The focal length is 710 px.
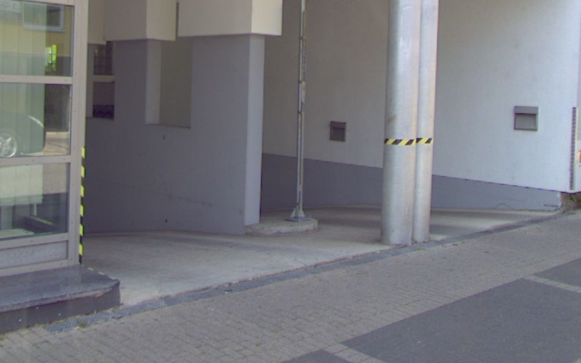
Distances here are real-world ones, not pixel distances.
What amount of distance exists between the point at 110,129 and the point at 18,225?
10.5ft

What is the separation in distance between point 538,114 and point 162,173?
5.15 metres

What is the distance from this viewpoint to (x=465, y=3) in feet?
34.2

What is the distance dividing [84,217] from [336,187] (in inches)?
166

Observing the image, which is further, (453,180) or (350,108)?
(350,108)

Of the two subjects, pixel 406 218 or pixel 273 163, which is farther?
pixel 273 163

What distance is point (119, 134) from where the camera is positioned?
9.57m

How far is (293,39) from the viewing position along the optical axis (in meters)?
12.5

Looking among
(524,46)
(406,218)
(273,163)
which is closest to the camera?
(406,218)

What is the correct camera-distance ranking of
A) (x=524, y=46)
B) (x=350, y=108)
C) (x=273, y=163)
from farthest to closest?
(x=273, y=163) → (x=350, y=108) → (x=524, y=46)

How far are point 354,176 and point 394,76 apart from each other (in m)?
4.98

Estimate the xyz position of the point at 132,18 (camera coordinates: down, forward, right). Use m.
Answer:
(-2.06, 9.04, -2.08)

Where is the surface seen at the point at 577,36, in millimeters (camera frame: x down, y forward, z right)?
(-1784, 9498, 3568)

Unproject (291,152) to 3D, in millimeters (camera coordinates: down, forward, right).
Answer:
(-498, 12713, 0)

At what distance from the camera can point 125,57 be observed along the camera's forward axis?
30.8 feet

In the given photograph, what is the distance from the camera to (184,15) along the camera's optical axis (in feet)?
27.3

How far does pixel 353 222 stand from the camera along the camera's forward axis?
8.70 metres

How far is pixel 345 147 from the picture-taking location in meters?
12.0

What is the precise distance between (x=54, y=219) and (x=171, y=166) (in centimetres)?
309

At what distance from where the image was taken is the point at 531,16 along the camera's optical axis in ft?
32.3

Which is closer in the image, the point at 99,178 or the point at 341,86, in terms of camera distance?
the point at 99,178

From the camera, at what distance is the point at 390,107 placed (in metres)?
7.01

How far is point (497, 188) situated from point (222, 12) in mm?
4699
